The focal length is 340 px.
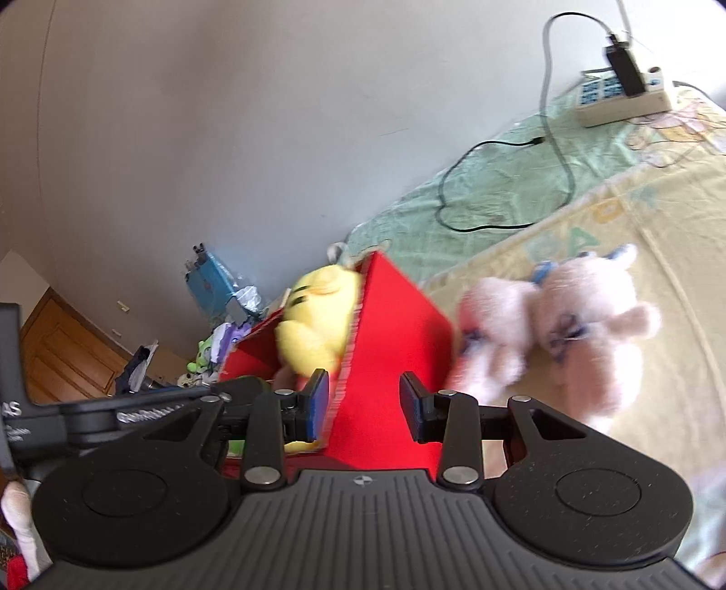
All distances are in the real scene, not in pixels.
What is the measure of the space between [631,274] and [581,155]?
0.22 metres

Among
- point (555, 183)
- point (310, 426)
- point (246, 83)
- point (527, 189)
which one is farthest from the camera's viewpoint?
point (246, 83)

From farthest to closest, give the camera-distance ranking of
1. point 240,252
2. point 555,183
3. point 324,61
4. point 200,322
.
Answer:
point 200,322
point 240,252
point 324,61
point 555,183

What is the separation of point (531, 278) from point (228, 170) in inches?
29.53

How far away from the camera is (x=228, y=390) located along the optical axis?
182 millimetres

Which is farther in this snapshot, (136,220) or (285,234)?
(136,220)

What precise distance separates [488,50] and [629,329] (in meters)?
0.53

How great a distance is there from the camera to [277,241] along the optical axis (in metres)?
0.91

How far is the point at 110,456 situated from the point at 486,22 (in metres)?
0.66

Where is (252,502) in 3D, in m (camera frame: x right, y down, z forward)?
(-0.019, 0.036, 0.048)

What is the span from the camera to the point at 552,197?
0.35 m

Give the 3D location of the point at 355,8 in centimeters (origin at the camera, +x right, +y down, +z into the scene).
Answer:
(-1.6, -50.0, 43.7)

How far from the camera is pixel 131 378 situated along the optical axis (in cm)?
113.8

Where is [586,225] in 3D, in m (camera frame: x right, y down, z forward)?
(0.228, -0.070, 0.289)

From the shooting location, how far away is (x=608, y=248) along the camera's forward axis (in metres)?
0.26

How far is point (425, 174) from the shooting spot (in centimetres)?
66.7

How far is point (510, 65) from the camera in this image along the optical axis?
45.4 cm

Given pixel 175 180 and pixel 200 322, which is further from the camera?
pixel 200 322

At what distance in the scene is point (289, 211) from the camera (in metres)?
0.83

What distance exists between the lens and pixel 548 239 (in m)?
0.32

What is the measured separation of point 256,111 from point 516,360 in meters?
0.69

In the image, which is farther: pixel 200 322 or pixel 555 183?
pixel 200 322

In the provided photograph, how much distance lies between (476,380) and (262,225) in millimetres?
784
